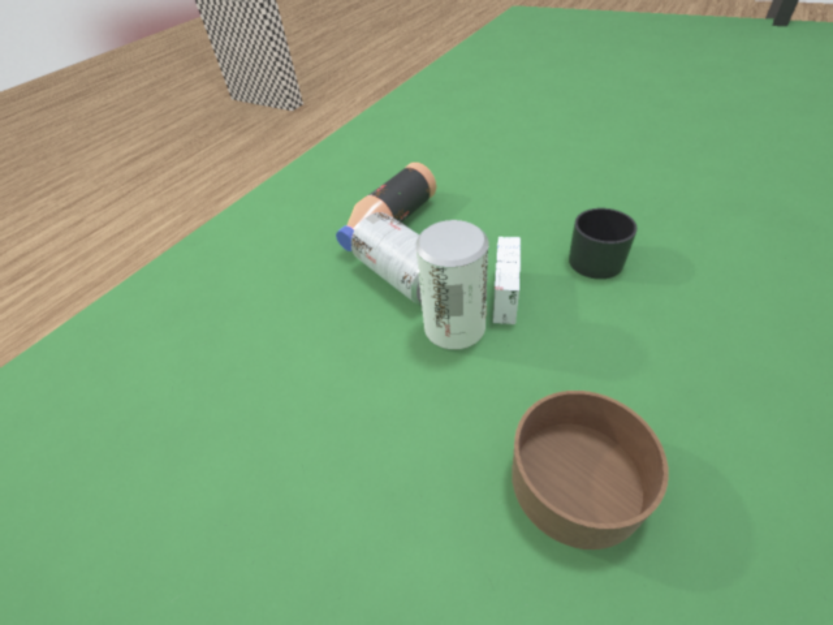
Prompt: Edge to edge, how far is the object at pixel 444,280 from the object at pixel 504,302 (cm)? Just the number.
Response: 0.9

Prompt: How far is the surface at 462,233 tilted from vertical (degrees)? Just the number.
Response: 90

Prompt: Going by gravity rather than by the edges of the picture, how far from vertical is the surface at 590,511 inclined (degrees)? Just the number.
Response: 90

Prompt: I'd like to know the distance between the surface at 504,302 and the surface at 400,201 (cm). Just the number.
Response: 21.8

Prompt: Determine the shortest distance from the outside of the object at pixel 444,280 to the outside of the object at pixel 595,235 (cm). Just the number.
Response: 13.4

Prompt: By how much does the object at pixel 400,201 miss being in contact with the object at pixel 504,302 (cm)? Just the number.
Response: 14.8

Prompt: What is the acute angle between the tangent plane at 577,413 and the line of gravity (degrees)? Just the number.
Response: 2

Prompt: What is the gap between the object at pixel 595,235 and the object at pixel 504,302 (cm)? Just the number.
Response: 6.4

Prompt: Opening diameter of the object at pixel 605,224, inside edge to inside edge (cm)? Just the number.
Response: 6.1

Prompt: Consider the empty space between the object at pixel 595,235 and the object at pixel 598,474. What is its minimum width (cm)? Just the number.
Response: 19.4

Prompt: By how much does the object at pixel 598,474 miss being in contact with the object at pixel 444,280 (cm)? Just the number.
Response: 10.8

